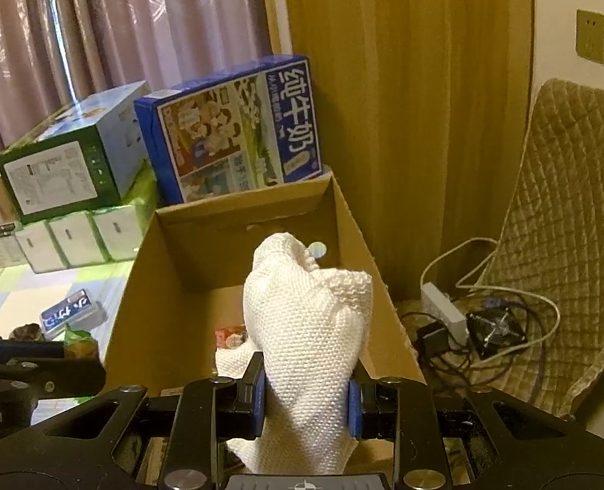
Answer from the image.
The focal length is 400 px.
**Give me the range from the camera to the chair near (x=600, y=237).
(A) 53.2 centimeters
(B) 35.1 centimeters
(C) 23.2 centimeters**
A

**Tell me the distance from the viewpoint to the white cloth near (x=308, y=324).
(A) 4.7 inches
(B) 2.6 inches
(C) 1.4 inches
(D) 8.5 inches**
A

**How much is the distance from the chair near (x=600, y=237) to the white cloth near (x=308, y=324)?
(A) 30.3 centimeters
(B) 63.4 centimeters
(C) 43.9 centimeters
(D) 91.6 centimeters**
B

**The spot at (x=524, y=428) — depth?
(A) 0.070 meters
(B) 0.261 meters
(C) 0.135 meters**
A

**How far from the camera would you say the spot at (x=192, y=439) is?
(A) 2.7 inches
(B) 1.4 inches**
A

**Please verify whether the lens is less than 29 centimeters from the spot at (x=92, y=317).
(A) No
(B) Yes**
A

